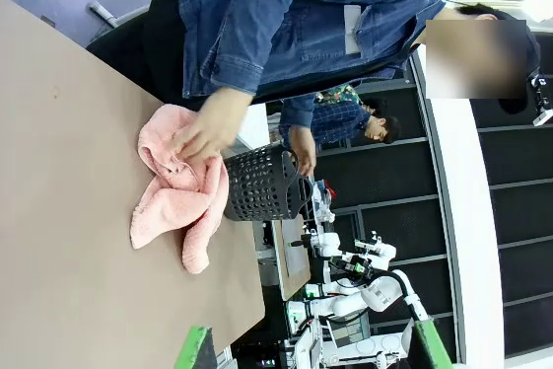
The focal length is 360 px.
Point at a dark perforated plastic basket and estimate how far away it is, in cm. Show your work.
Location: (268, 187)
Edge pixels: (268, 145), (268, 219)
Size in the image = 219 - 145 = 74 px
Actual size ≈ 21.1 cm
Depth = focal length · actual size / size in the image = 360 · 21.1 / 74 = 102.6 cm
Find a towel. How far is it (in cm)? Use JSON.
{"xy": [187, 192], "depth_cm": 69.0}
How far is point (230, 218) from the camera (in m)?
1.060
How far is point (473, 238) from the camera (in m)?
4.069
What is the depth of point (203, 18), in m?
0.623
